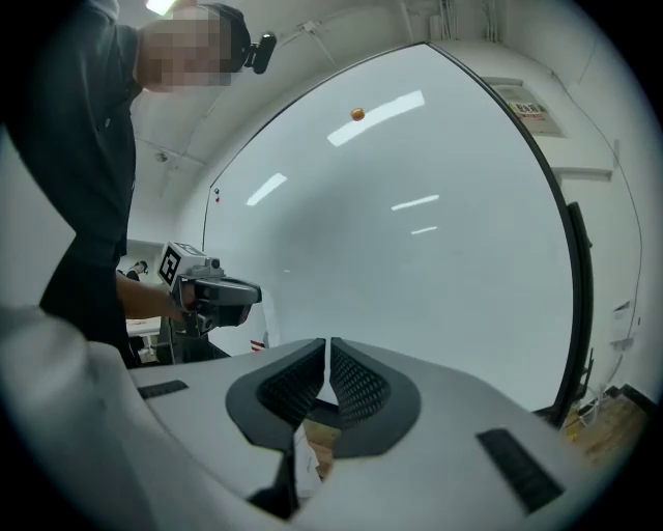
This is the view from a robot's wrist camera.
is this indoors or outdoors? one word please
indoors
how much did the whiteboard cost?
can't tell from the photo
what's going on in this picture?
a fisheye view past a pair of dark gripper jaws shows a person in dark clothes holding a handheld device with a black and white marker cube, next to a big blank whiteboard.
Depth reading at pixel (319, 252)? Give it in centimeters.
29.8 centimetres
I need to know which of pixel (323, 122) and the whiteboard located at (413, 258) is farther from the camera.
pixel (323, 122)
